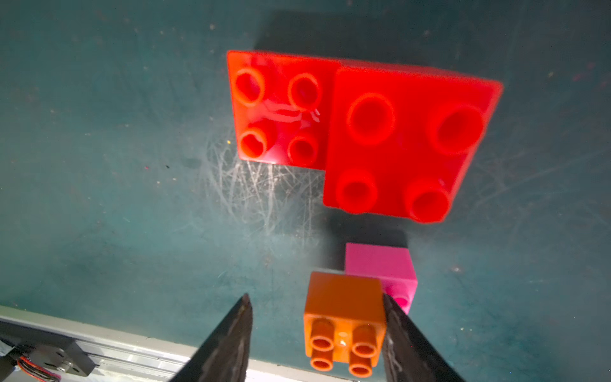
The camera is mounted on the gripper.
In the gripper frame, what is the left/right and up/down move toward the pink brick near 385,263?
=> Right: 34 mm / up: 14 mm
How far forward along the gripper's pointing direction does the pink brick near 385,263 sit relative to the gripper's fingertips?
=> 12 mm
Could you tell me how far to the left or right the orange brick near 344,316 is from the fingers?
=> Right: 13 mm
